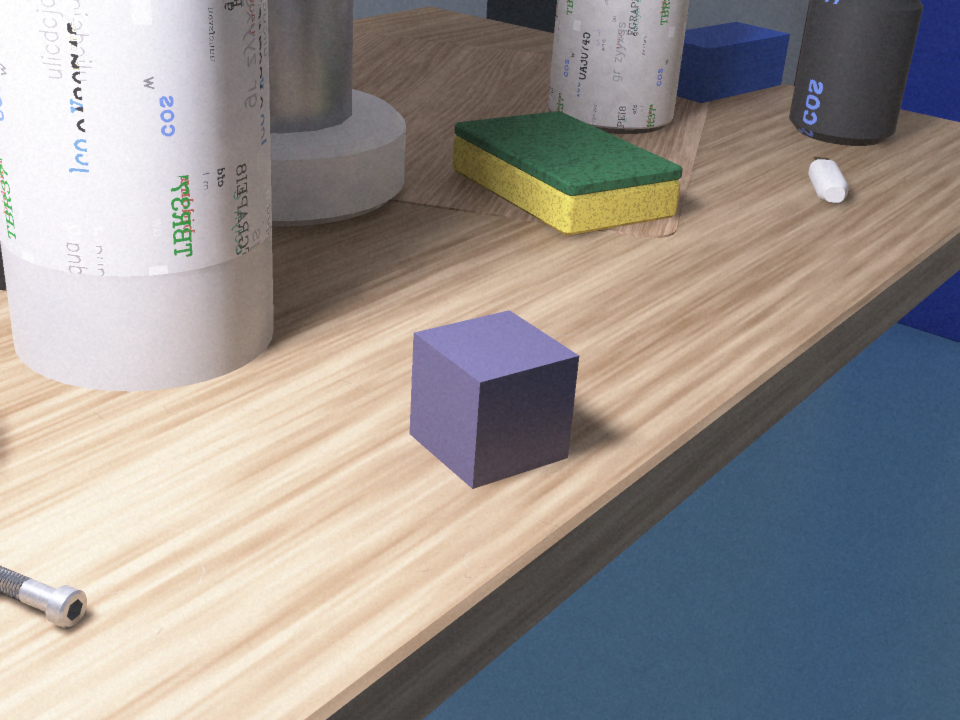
the block near <492, 397>_width: 4.9 cm
sensor-to-block near <492, 397> distance: 33.0 cm
